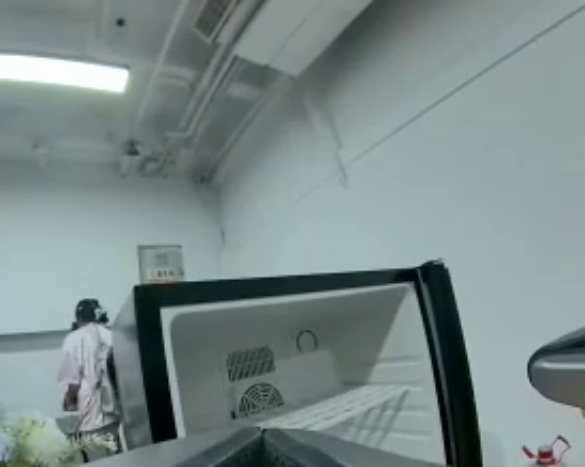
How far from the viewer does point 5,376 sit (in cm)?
187.8

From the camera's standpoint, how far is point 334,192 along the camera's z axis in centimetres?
221.8

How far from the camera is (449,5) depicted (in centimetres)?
156.7

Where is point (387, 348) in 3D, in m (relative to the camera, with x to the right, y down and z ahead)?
(0.156, 0.183, 0.494)

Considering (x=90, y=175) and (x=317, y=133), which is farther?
(x=90, y=175)

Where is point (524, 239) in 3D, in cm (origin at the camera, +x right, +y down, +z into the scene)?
(102.5, 0.8, 129.4)

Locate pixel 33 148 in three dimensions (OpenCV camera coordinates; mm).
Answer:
(-2178, -794, 2231)

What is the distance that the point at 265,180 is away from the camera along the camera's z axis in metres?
2.863

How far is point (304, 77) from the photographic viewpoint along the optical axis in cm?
243.0

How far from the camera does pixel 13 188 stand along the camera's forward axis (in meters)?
2.350

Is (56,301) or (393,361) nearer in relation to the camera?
(393,361)

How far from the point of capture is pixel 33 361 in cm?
206.0

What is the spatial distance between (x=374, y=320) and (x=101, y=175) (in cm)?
324.4

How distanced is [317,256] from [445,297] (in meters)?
1.854

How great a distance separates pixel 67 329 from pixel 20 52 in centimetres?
214.6

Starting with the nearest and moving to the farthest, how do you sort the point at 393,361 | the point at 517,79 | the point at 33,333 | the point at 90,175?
1. the point at 393,361
2. the point at 517,79
3. the point at 33,333
4. the point at 90,175

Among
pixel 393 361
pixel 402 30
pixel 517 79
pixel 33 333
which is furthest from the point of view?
pixel 33 333

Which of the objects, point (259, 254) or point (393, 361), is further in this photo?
point (259, 254)

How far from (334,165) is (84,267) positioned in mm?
2314

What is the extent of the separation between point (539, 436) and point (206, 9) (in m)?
2.765

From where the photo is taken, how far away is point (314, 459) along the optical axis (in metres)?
0.081

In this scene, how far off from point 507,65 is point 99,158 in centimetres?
326.5

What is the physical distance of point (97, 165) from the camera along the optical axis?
292.5cm
